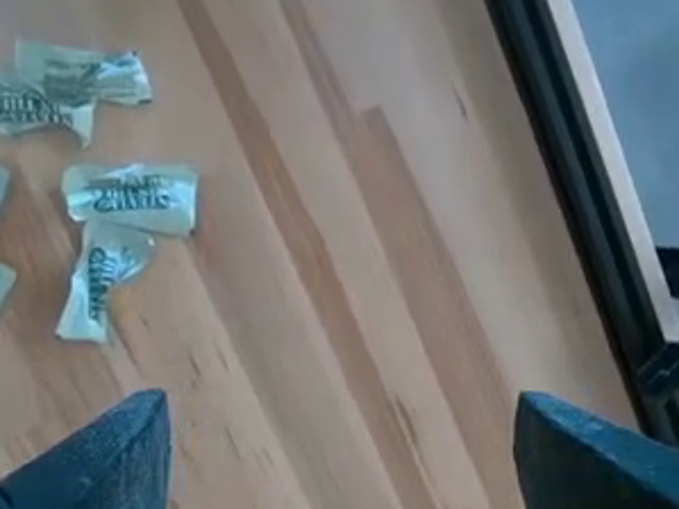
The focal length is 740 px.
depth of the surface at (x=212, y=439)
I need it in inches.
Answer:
14.0 inches
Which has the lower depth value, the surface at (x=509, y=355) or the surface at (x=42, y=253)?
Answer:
The surface at (x=42, y=253)
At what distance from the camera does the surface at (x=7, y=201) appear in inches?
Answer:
12.6 inches
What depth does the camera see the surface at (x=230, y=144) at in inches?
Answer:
13.6 inches
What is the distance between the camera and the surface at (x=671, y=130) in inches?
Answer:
55.6 inches
